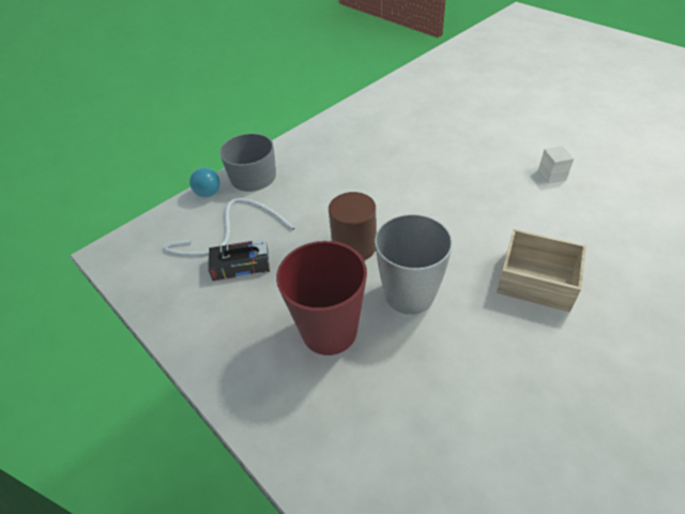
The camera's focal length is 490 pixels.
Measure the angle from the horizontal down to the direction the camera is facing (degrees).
48
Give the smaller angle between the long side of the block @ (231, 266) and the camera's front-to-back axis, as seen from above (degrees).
84
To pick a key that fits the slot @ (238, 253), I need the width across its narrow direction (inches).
0.8
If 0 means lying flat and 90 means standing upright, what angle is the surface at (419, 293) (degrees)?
83
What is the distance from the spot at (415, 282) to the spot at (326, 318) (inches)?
4.0
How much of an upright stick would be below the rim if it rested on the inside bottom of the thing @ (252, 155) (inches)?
1.9
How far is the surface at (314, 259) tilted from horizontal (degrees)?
82
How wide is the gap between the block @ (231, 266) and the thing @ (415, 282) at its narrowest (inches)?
5.5
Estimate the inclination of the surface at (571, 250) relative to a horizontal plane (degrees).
89
